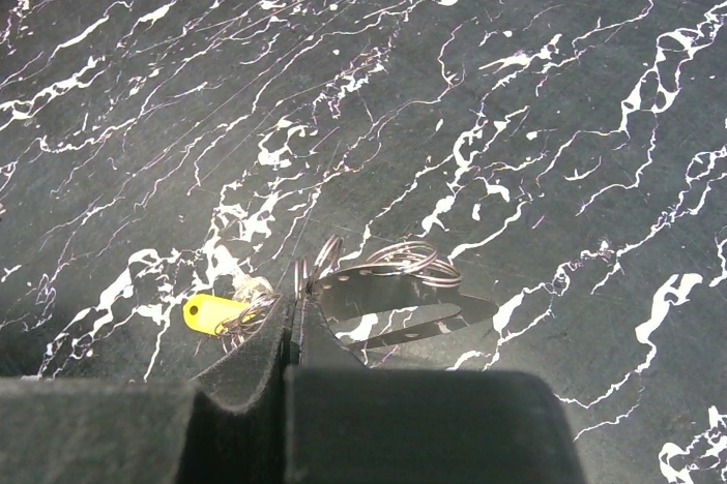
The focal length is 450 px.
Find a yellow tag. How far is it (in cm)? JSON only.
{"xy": [207, 309], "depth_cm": 27.1}
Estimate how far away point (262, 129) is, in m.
0.323
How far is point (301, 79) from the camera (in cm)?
33.6
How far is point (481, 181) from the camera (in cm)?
28.4
